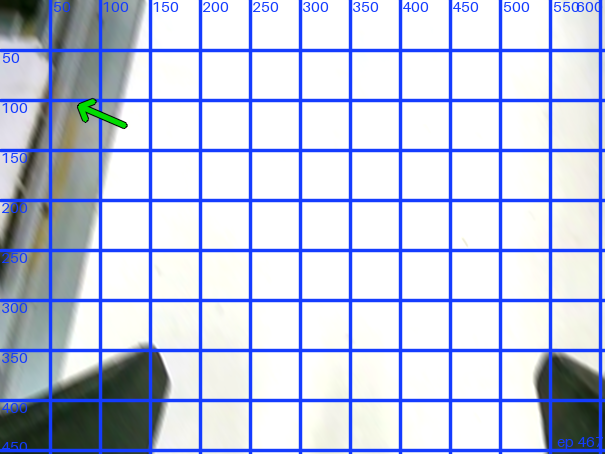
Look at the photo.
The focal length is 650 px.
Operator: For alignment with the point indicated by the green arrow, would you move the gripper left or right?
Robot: left
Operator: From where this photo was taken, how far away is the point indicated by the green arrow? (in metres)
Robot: 0.365
